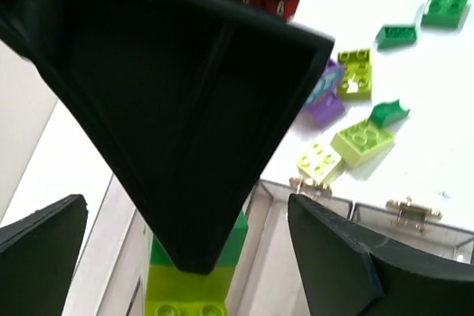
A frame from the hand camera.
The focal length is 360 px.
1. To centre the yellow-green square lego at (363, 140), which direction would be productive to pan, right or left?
right
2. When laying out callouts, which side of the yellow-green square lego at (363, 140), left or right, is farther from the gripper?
right
